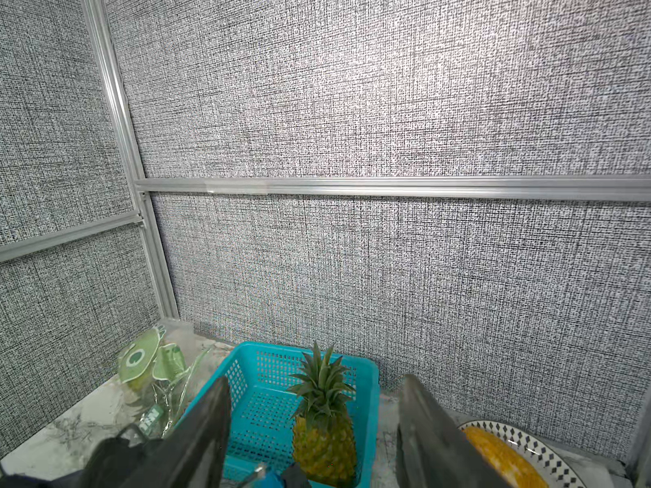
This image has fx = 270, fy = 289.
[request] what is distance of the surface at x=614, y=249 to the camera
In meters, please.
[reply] 0.455 m.
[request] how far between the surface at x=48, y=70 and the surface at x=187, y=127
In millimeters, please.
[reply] About 329 mm apart.
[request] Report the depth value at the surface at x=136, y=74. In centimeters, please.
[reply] 71.4 cm from the camera.
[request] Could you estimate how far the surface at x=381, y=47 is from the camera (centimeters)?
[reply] Close to 47.5 cm.
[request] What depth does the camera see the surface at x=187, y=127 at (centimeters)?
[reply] 70.7 cm from the camera.
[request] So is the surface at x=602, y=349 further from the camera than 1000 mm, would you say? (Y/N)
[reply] N
